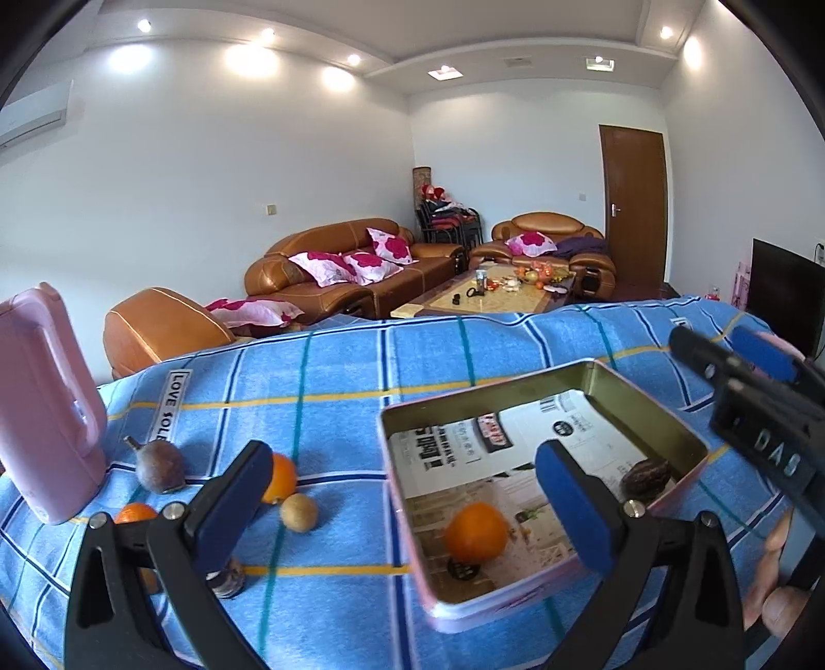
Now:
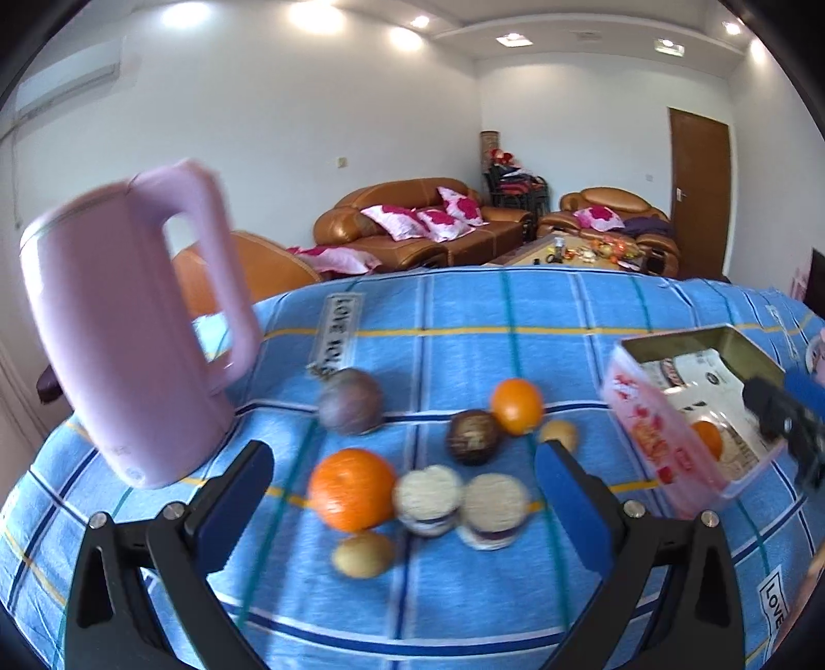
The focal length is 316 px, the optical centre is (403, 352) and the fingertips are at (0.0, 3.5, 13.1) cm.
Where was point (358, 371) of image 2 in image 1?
[161, 443]
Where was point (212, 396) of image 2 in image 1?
[83, 457]
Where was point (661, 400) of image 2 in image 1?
[397, 483]
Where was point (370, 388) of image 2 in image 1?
[163, 458]
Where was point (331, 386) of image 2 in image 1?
[139, 455]
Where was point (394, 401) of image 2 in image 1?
[196, 467]
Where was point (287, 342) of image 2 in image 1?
[138, 414]
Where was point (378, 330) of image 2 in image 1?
[195, 403]
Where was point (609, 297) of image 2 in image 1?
[421, 351]
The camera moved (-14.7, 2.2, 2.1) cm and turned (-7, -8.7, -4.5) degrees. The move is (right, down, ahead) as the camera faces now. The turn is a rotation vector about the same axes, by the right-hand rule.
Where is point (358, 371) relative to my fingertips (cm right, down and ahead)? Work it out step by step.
Same point in image 1: (161, 443)
Lens distortion: too large to triangulate
Estimated depth ≈ 21.4 cm
Right of the camera = (x - centre x) * depth / focal length = (358 - 403) * 21.4 / 316 = -3.0 cm
Down from the camera = (y - centre y) * depth / focal length = (371 - 352) * 21.4 / 316 = 1.3 cm
Offset = (right, down, depth) - fingertips = (-3.0, 1.3, 21.4) - (0.0, 3.5, 13.1) = (-3.0, -2.2, 8.3) cm
Between the fingers? no
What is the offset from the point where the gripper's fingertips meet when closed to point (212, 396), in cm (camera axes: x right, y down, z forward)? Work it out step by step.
Same point in image 1: (83, 457)
Lens distortion: too large to triangulate
Estimated depth ≈ 21.3 cm
Right of the camera ≈ -14.9 cm
Down from the camera ≈ 3.4 cm
Offset = (right, down, depth) - fingertips = (-14.9, 3.4, 21.3) - (0.0, 3.5, 13.1) = (-14.9, -0.1, 8.2) cm
Between the fingers? no
